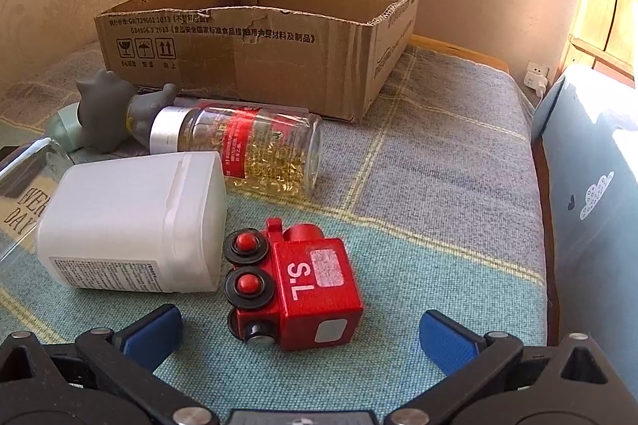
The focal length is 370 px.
From the image, the width of the red toy train is estimated at 5 centimetres.
Relative to the camera, the red toy train sits at a depth of 13 centimetres.
The straight-line distance between the white plastic container at 139,223 and the cardboard box at 318,43 is 16 centimetres.
